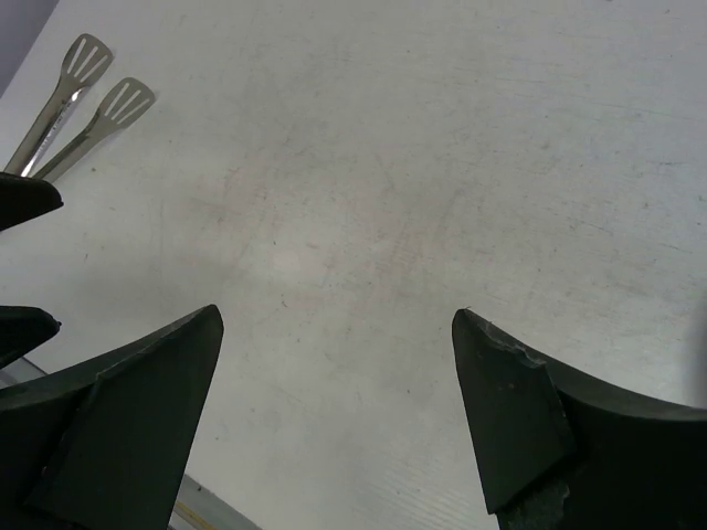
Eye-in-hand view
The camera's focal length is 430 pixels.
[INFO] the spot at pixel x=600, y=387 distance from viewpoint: 8.4 cm.
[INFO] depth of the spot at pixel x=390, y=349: 31.9 cm.
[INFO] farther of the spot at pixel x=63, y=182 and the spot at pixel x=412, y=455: The spot at pixel x=63, y=182.
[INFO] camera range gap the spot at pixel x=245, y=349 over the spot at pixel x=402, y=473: 6.6 cm.
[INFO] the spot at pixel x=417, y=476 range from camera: 28.8 cm.
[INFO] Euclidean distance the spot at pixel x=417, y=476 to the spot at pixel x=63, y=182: 49.9 cm.
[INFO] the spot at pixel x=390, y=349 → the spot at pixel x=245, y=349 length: 12.3 cm.
